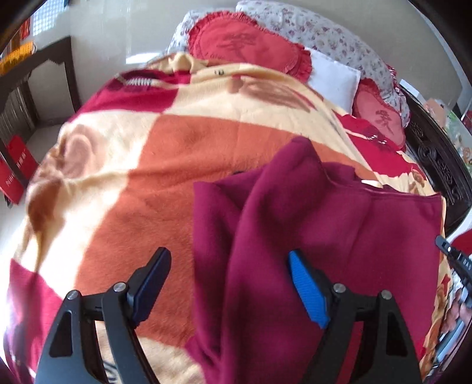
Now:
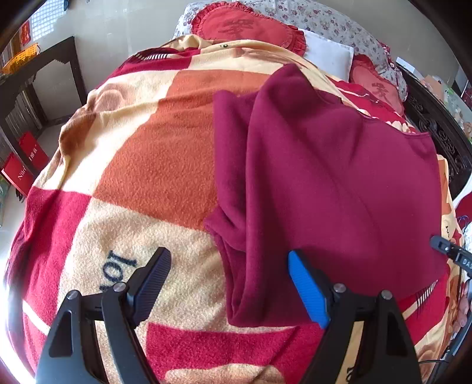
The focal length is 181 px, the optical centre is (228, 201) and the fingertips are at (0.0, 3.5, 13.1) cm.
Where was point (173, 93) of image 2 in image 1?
[147, 158]
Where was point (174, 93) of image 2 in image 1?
[147, 159]
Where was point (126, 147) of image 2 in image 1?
[96, 239]
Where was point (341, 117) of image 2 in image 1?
[349, 204]
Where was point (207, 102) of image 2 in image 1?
[188, 178]
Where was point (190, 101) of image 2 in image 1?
[167, 177]
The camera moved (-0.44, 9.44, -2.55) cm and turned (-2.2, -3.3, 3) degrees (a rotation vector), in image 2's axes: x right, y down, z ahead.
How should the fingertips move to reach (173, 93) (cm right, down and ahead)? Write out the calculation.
In image 1: (147, 158)
Lens distortion: too large to triangulate
Depth: about 19.6 cm
Right of the camera: about -7.1 cm
Down from the camera: about -14.1 cm
From the fingertips = (right, down, depth) - fingertips = (-7.1, -14.1, 19.6) - (0.0, 3.5, 13.1) = (-7.1, -17.6, 6.5) cm
Between the fingers? no
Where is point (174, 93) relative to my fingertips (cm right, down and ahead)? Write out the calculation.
In image 1: (147, 159)
Lens distortion: too large to triangulate
Depth: about 19.6 cm
Right of the camera: about -7.0 cm
Down from the camera: about -14.0 cm
From the fingertips = (right, down, depth) - fingertips = (-7.0, -14.0, 19.6) - (0.0, 3.5, 13.1) = (-7.0, -17.5, 6.5) cm
Between the fingers? no
